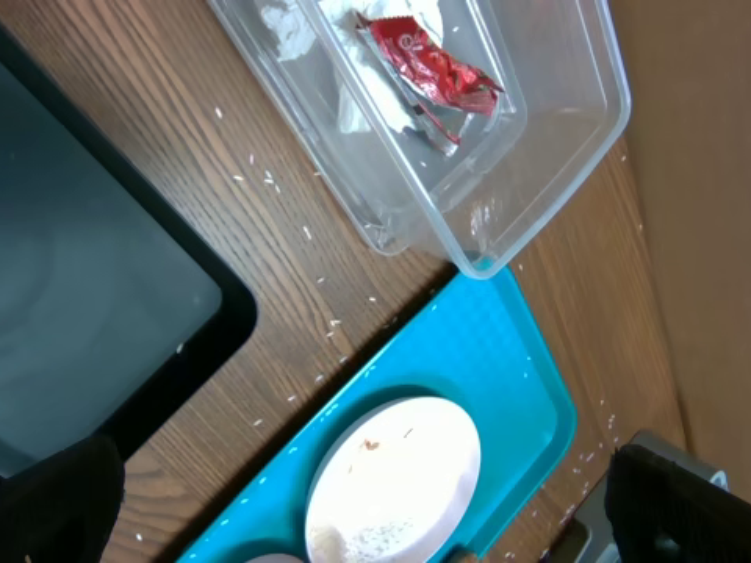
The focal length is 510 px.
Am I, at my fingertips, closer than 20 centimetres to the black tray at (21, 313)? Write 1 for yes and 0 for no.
0
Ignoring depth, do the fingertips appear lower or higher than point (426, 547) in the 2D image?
higher
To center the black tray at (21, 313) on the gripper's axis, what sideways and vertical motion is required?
left 19.0 centimetres / down 6.5 centimetres
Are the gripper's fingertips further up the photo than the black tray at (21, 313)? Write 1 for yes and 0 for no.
0
